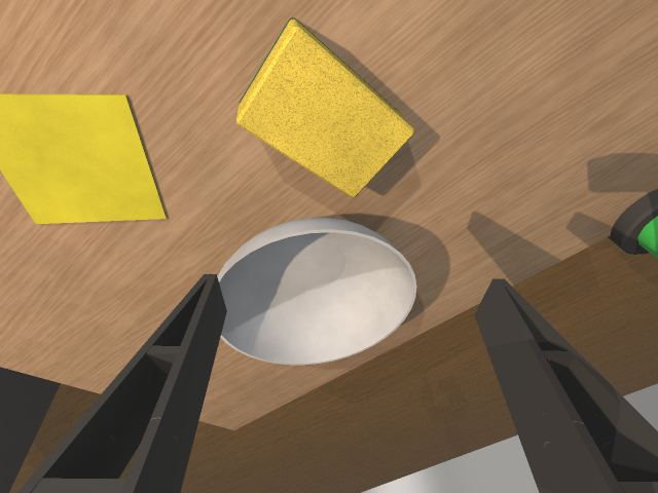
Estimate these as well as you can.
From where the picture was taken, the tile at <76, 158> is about 10 inches away.
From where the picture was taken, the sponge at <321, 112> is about 9 inches away.
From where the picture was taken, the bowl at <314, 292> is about 15 inches away.
